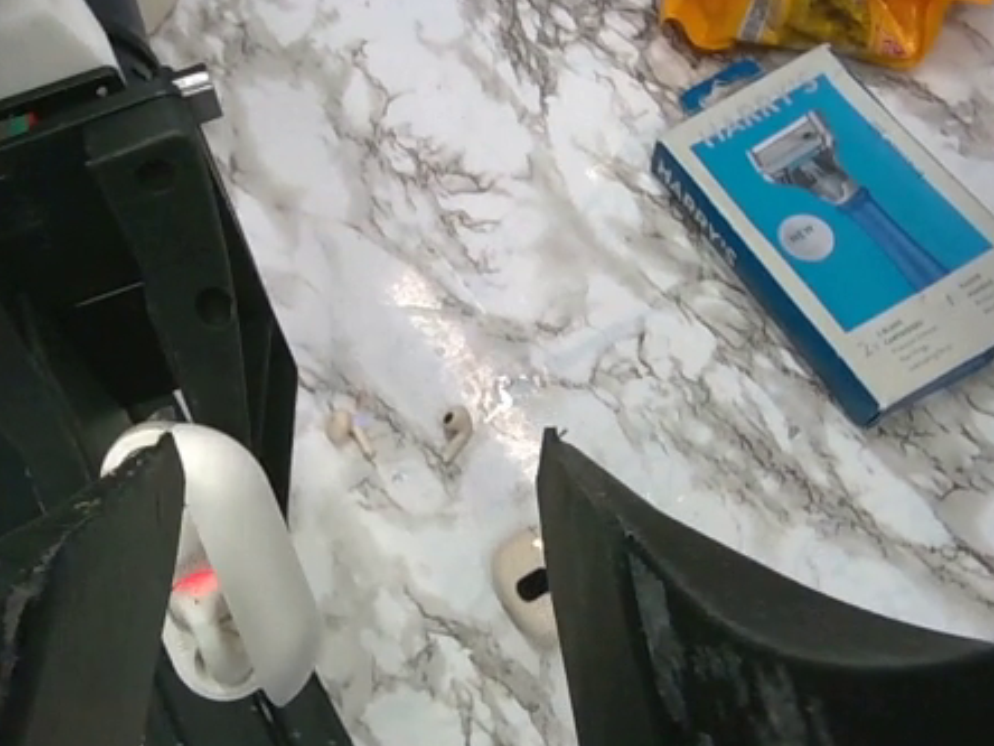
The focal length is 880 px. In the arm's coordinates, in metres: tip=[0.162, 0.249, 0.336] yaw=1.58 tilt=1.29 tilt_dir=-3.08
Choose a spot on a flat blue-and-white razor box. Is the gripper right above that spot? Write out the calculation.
Flat blue-and-white razor box: at (858, 231)
Spot straight below the gripper: (480, 640)
Offset right in the image ≈ 0.209 m
Offset up in the image ≈ 0.195 m
Image right, in the arm's axes = (cos(yaw), sin(yaw)) = (cos(1.58), sin(1.58)) = (-0.009, 1.000)
Image up, in the arm's axes = (-sin(yaw), cos(yaw)) = (-1.000, -0.009)
Move = offset right · image right + offset up · image up = 0.209 · (-0.009, 1.000) + 0.195 · (-1.000, -0.009) = (-0.197, 0.207) m
Target = tip + move = (0.162, 0.249) + (-0.197, 0.207) = (-0.035, 0.456) m
Distance to move = √((-0.197)² + 0.207²) = 0.286 m
Lined up (within 0.02 m)? 0.286 ≥ 0.02, so no
